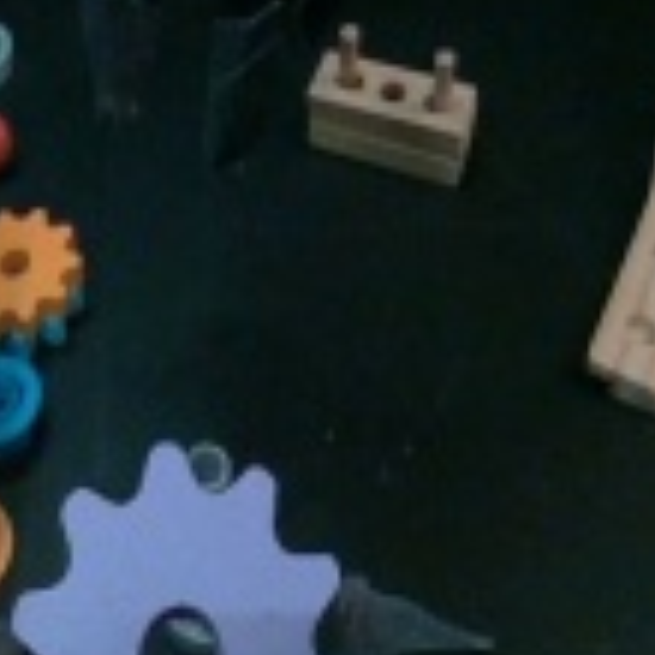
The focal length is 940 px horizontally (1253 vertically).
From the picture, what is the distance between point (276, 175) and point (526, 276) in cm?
11.5

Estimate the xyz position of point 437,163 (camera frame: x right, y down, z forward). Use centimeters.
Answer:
(4.7, -5.3, 44.1)

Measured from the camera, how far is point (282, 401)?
364 mm

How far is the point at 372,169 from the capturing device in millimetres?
448

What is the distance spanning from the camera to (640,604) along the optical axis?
325 millimetres

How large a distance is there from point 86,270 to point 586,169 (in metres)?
0.227

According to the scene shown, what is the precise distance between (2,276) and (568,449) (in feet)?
0.732

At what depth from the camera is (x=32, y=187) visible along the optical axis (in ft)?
1.404

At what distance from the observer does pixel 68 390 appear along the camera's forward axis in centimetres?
36.0

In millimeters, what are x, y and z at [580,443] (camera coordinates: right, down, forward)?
(92, 33, 363)

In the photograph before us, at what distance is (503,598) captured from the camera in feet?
1.053

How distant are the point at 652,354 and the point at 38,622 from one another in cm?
29.6

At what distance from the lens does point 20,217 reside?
41.6 centimetres

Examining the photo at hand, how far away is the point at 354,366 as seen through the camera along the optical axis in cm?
37.7

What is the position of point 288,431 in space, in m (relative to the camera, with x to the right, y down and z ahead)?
(-0.015, 0.030, 0.355)

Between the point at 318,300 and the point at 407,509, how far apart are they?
8.7 cm

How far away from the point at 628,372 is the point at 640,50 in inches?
7.32

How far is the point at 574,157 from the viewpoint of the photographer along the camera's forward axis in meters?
0.462
